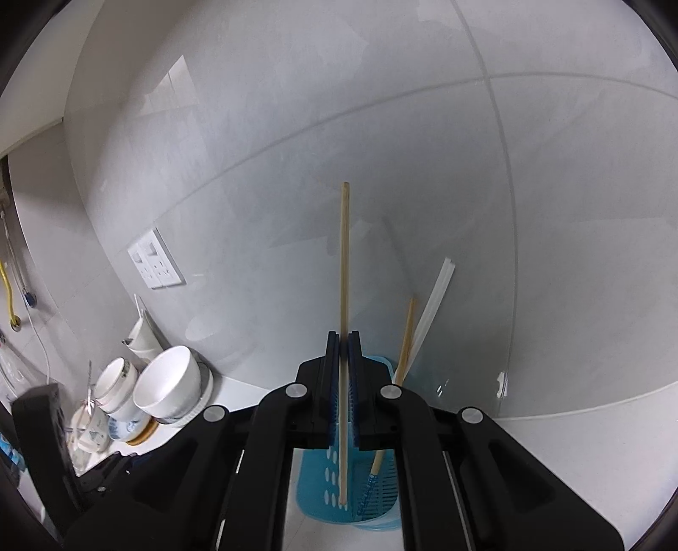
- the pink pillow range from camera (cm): no pink pillow visible
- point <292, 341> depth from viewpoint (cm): 28.7
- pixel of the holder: <322, 479>
